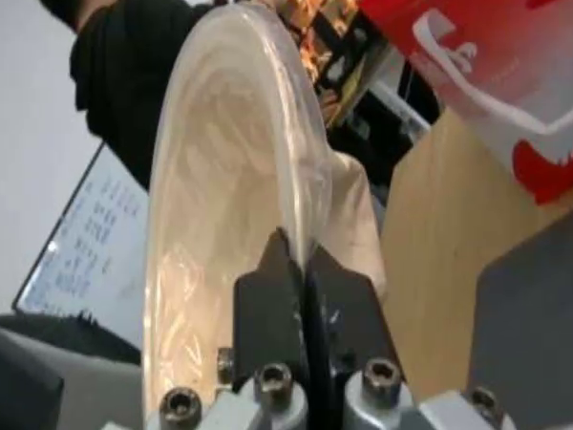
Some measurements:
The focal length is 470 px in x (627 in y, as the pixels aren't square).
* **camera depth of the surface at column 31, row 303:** 232cm
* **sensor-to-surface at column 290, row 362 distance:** 10cm
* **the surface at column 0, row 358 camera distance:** 52cm
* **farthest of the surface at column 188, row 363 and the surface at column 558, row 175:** the surface at column 558, row 175
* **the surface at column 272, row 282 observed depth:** 12cm
